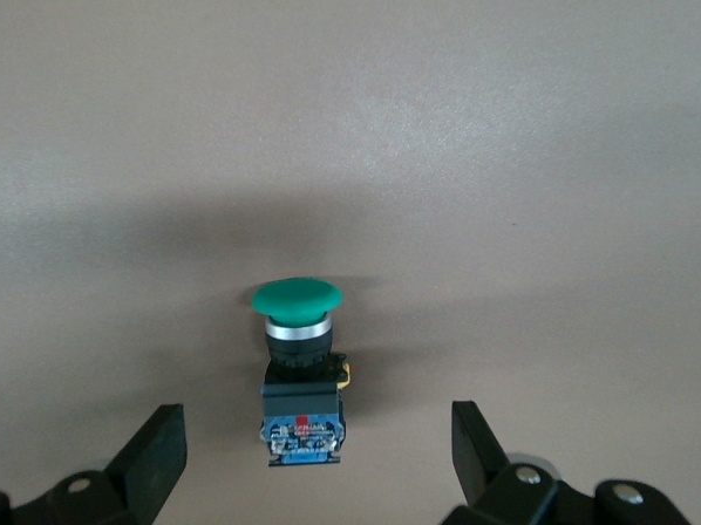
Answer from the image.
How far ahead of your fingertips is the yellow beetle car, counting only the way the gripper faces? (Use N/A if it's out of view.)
N/A
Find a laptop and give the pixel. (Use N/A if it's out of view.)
N/A
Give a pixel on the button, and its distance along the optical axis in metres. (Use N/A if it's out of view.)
column 304, row 399, 0.194 m
